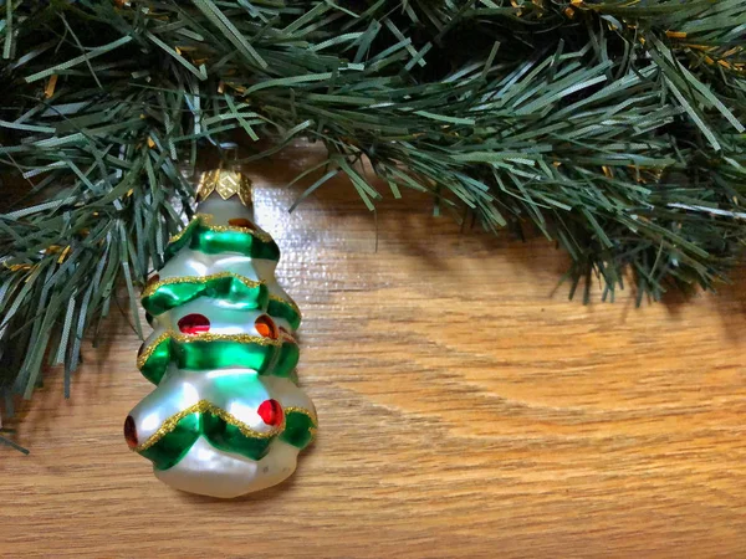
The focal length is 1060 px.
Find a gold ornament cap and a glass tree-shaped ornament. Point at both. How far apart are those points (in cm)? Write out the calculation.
Gold ornament cap: pixel (225, 185), depth ≈ 31.5 cm
Glass tree-shaped ornament: pixel (221, 354), depth ≈ 29.1 cm
Difference in the image plane ≈ 4.9 cm
Depth difference = 31.5 − 29.1 = 2.4 cm
Distance = √(difference in the image plane² + depth difference²) = √(4.9² + 2.4²) = 5.5 cm
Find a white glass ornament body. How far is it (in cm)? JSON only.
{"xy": [209, 385], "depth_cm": 29.1}
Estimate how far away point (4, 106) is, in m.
0.30
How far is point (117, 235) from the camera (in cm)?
30.1
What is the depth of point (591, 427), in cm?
35.1
